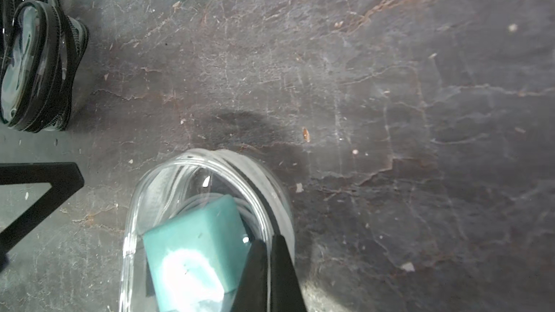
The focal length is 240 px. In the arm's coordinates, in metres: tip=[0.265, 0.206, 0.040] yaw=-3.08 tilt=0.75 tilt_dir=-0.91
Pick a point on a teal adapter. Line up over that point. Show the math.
Teal adapter: at (193, 247)
Going straight down, the gripper lands at: (293, 237)
Gap right in the picture ≈ -0.029 m
Gap up in the picture ≈ 0.002 m
Picture right, in the arm's axes = (cos(yaw), sin(yaw)) = (cos(-3.08), sin(-3.08)) = (-0.998, -0.062)
Picture up, in the arm's axes = (-sin(yaw), cos(yaw)) = (0.062, -0.998)
Move = gap right · picture right + gap up · picture up = -0.029 · (-0.998, -0.062) + 0.002 · (0.062, -0.998) = (0.029, 0.000) m
New position = tip + move = (0.265, 0.206) + (0.029, 0.000) = (0.294, 0.206) m
Distance to move = √(0.029² + 0.000²) = 0.029 m
Lined up to begin with (within 0.02 m)? 0.029 ≥ 0.02, so no
